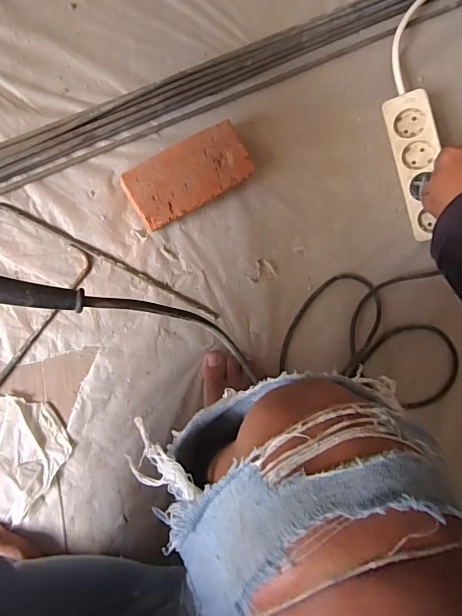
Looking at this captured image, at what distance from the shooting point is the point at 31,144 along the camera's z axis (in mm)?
470

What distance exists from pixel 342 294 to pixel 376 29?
0.380 meters

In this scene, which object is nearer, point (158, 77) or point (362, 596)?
point (362, 596)

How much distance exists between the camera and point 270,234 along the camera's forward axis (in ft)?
1.878

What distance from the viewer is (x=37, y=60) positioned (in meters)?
0.473

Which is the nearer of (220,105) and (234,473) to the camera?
(234,473)

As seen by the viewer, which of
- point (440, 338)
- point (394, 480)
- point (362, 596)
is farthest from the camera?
point (440, 338)

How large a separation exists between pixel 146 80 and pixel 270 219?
0.252m

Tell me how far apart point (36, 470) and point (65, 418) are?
2.73 inches

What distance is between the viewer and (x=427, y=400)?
0.651 meters

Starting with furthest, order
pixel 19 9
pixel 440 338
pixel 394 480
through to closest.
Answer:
1. pixel 440 338
2. pixel 19 9
3. pixel 394 480

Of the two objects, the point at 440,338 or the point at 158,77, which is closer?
the point at 158,77

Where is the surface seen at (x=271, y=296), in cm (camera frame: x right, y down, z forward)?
(5.1, -2.3, 58.0)

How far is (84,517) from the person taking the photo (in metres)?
0.548

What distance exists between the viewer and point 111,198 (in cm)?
51.1

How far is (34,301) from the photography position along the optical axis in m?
0.206

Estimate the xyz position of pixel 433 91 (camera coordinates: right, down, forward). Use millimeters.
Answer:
(298, -333, 624)

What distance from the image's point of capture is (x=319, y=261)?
1.950 ft

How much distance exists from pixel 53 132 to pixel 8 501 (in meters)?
0.461

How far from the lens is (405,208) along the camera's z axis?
1.992ft

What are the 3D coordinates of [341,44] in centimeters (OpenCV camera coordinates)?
(15.3, -37.7, 56.4)

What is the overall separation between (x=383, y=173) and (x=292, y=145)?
14.0 centimetres

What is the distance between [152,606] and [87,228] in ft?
1.290
